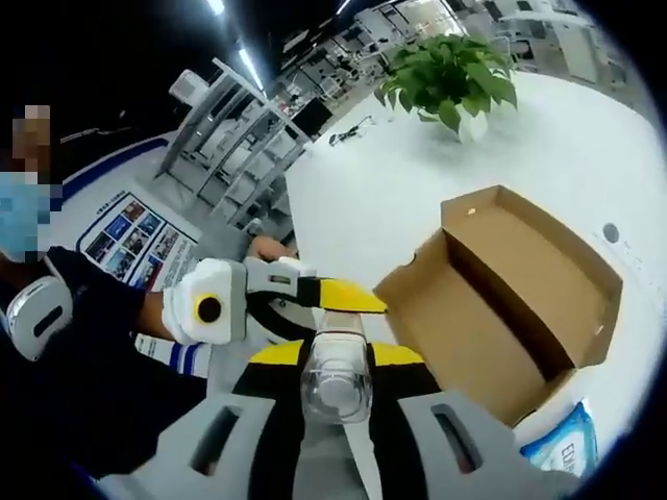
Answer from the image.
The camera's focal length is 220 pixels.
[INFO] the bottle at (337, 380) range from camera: 7 centimetres
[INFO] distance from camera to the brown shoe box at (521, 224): 28 centimetres
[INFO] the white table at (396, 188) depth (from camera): 59 centimetres
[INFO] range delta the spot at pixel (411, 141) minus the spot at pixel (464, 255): 37 centimetres
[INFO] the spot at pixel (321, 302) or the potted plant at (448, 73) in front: The spot at pixel (321, 302)
